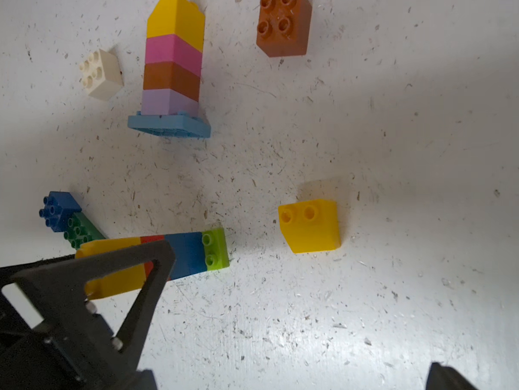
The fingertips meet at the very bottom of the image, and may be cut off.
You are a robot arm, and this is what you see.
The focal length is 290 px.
Q: From the tips of the fingers, how far is it to the loose yellow sloped brick? (in m) Just the number.
A: 0.101
